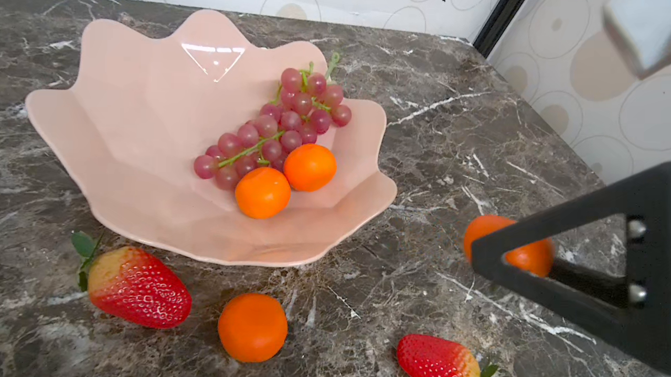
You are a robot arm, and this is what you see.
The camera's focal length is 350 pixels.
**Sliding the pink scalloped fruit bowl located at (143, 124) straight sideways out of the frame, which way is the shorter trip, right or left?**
left

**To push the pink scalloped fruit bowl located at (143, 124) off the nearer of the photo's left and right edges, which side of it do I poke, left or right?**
right

